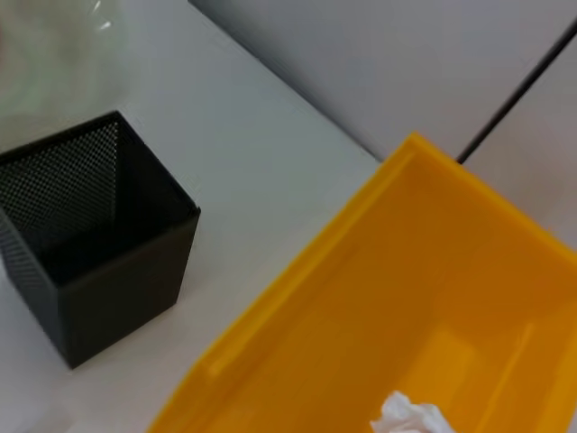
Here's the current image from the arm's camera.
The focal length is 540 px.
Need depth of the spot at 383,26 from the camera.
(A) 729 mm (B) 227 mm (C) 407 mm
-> (C)
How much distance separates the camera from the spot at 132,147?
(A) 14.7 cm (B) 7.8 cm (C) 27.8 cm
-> (C)
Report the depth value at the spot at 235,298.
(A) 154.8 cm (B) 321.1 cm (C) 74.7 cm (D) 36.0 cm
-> (D)
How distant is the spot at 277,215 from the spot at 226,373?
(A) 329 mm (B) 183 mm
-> (B)
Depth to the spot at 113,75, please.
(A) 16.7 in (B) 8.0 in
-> (A)
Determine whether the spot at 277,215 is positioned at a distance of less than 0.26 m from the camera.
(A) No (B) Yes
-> (A)
